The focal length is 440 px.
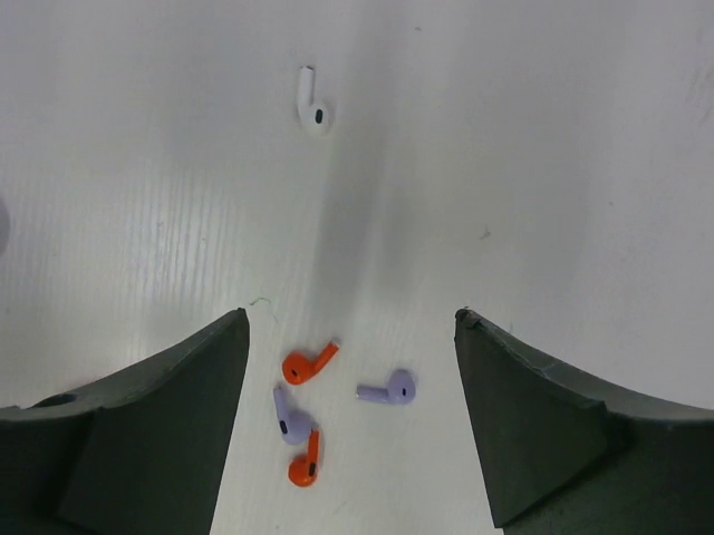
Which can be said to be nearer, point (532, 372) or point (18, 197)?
point (532, 372)

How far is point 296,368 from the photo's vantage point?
225mm

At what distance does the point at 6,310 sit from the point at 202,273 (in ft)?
0.326

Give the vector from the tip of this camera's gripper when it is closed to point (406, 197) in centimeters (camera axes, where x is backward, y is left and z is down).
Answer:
(-7.5, -2.7, -5.3)

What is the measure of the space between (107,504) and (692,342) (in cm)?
30.3

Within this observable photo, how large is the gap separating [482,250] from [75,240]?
208 millimetres

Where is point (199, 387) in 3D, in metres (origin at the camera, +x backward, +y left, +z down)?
(-0.102, 0.037, 0.028)

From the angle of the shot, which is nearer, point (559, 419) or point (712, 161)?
point (559, 419)

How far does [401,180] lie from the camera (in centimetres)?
22.3

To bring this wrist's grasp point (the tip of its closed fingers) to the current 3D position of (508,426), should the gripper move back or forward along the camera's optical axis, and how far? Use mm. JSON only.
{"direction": "back", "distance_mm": 50}

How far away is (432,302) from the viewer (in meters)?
0.236

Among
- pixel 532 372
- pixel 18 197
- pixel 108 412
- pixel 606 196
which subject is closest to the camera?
pixel 108 412

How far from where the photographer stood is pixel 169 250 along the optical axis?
21.8 cm

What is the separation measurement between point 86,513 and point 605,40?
0.899 feet

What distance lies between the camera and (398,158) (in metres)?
0.221

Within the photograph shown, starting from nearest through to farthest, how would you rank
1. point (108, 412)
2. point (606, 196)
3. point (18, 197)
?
1. point (108, 412)
2. point (18, 197)
3. point (606, 196)

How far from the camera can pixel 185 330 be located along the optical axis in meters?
0.227

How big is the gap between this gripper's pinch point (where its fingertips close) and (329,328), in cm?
8.6

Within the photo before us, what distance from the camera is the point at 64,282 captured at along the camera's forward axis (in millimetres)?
217

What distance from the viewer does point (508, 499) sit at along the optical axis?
0.330 feet

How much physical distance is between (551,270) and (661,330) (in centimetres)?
8.0

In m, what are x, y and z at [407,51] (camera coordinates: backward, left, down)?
(-0.212, -0.025, -0.106)

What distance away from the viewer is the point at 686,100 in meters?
0.228

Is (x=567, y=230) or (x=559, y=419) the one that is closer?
(x=559, y=419)

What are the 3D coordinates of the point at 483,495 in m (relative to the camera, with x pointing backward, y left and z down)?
(-0.261, -0.077, 0.137)

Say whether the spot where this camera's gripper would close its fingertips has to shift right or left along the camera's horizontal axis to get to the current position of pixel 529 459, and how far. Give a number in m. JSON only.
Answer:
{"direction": "right", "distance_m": 0.037}

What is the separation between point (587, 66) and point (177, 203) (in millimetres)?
219
